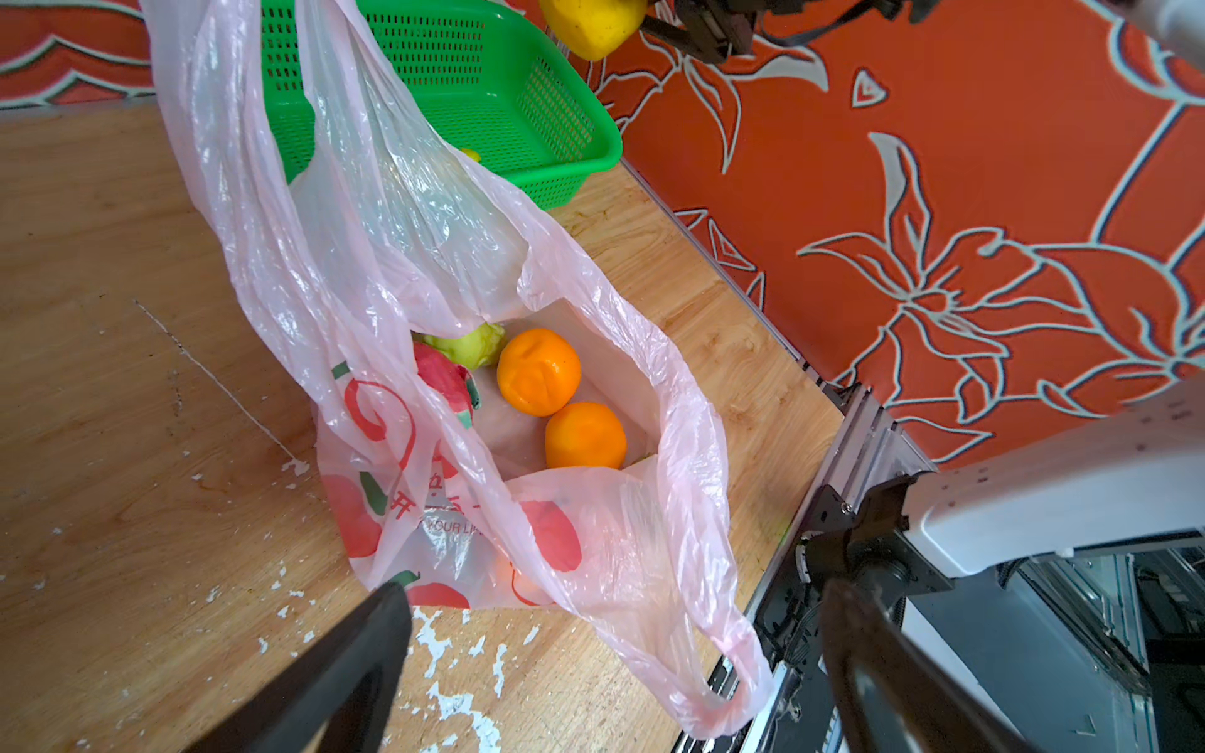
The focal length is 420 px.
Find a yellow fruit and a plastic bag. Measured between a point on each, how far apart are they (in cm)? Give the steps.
Yellow fruit: at (583, 432), depth ≈ 37.5 cm
Plastic bag: at (399, 241), depth ≈ 26.1 cm
Offset across the image ≈ 16.7 cm
Depth offset = 37.5 − 26.1 = 11.4 cm
Total distance = √(offset across the image² + depth offset²) = √(16.7² + 11.4²) = 20.2 cm
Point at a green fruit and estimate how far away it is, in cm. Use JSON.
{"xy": [474, 351], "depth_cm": 37.5}
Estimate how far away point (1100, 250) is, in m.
0.445
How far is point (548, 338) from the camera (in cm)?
38.8
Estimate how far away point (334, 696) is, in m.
0.076
